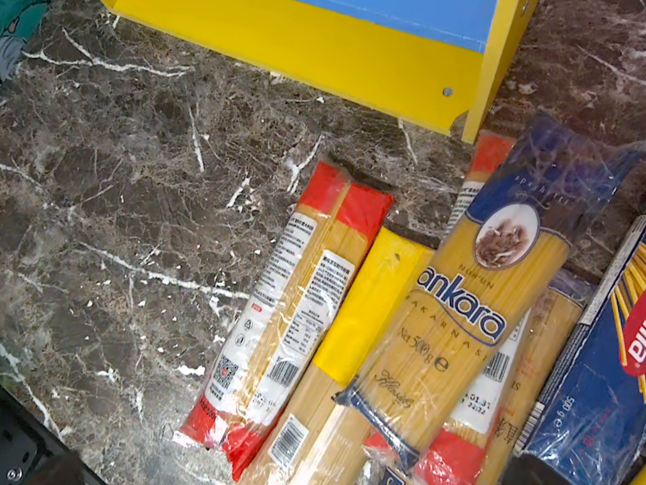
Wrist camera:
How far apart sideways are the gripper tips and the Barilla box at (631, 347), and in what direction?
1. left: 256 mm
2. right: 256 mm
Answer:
2
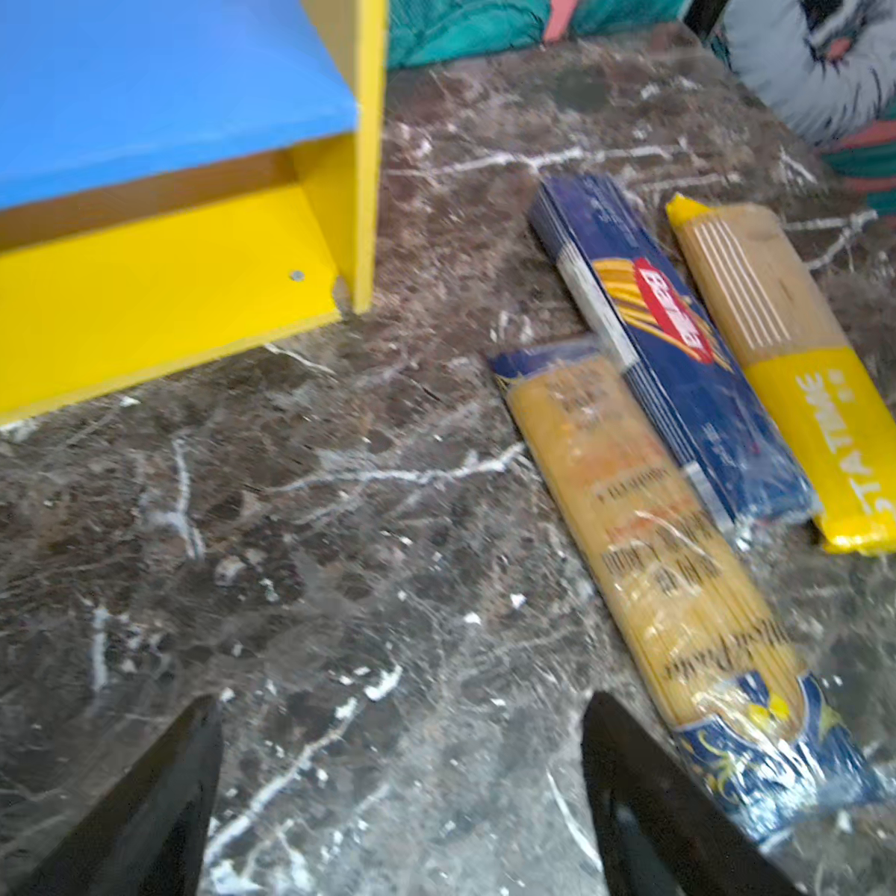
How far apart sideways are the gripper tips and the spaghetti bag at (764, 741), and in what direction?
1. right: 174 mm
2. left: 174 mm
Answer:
1
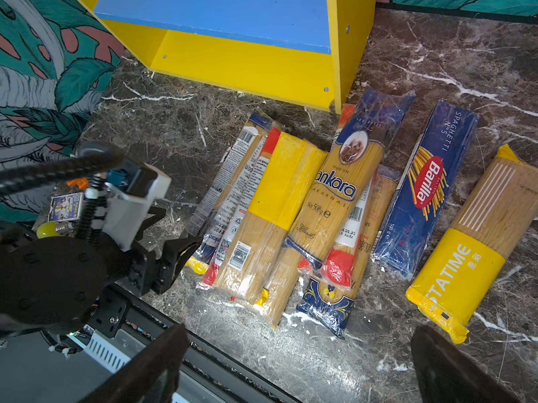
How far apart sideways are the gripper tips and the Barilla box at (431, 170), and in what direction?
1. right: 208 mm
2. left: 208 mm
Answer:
1
